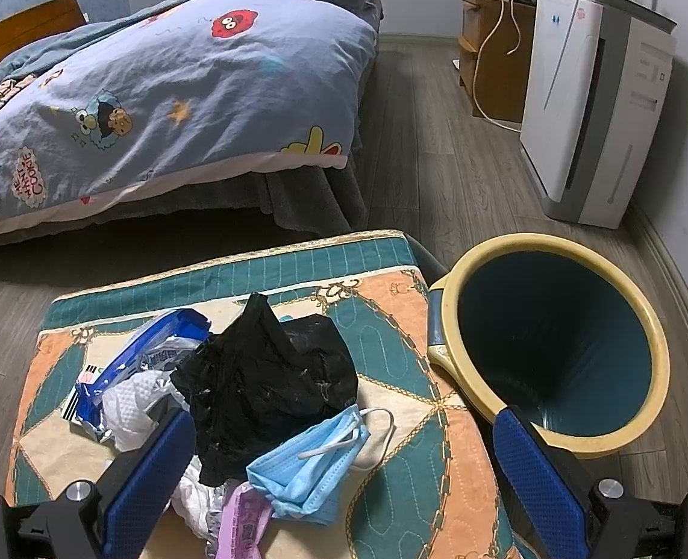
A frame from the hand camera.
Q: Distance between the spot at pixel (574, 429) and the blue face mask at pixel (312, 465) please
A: Approx. 401 mm
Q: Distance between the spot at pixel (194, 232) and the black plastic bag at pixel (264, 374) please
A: Approx. 716 mm
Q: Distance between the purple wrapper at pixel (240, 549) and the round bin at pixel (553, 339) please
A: Approx. 454 mm
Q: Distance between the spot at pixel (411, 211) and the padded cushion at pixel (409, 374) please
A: Approx. 609 mm
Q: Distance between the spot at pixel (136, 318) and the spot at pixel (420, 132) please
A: Approx. 1077 mm
